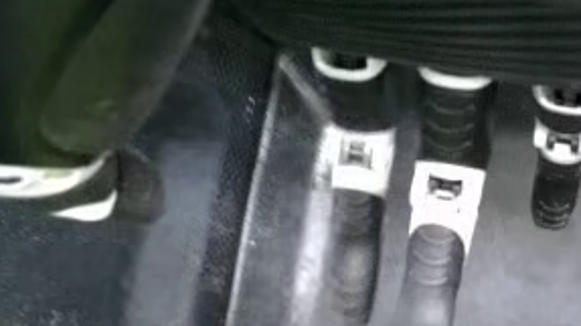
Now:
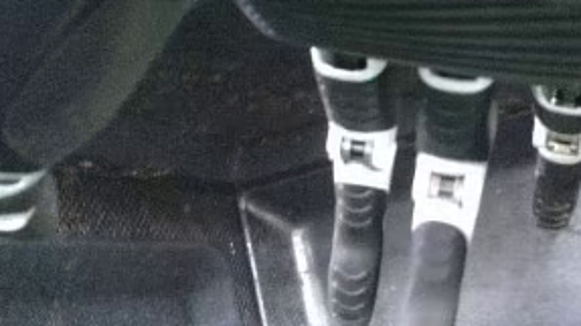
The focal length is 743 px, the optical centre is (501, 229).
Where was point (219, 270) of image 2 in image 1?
[215, 127]
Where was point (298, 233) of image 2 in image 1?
[336, 127]
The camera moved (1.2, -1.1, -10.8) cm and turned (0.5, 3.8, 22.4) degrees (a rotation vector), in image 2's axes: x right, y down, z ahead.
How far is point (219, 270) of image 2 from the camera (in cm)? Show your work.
In image 1: (215, 127)
Lens distortion: too large to triangulate
Depth by eye: about 40.5 cm
